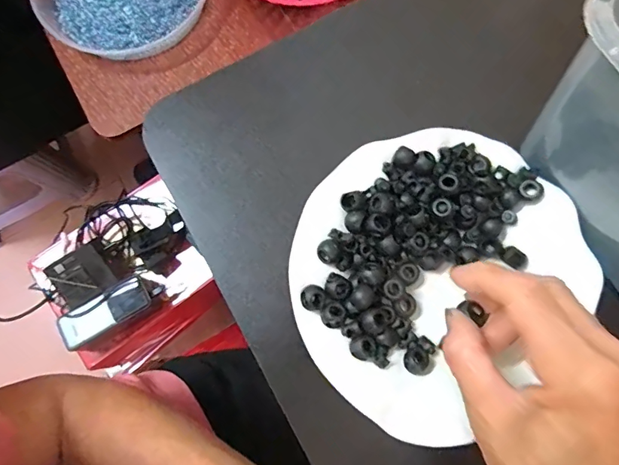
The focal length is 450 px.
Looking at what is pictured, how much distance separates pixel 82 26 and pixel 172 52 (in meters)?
0.123

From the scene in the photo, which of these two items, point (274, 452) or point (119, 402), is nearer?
point (119, 402)

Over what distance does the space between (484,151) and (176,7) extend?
475mm

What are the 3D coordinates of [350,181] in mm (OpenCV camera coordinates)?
(26, -34, 290)

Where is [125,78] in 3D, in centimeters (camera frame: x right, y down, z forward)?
(-24.1, -20.2, 57.3)

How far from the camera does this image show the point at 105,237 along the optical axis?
2.324 ft

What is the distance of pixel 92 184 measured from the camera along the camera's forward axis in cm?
108.9

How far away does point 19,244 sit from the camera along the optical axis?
111.7 cm

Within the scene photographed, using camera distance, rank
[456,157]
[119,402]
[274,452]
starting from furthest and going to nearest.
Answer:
[274,452] > [119,402] > [456,157]

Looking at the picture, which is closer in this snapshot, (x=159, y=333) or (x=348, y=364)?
(x=348, y=364)

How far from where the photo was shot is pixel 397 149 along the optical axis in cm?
29.1

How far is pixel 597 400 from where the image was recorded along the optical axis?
0.582ft

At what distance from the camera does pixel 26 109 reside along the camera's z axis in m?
0.780

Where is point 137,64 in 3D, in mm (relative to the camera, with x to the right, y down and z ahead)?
(-226, -221, 573)

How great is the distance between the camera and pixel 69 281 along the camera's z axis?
63.5 cm

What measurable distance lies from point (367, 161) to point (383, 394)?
143 mm

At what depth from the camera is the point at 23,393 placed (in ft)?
1.008

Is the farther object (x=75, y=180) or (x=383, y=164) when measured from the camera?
(x=75, y=180)

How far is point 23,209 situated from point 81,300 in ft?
1.811

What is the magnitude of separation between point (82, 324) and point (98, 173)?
0.551 metres

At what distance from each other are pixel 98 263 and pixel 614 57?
659 millimetres

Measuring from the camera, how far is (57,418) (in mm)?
301

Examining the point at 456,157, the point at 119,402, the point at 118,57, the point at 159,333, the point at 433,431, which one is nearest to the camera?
the point at 433,431
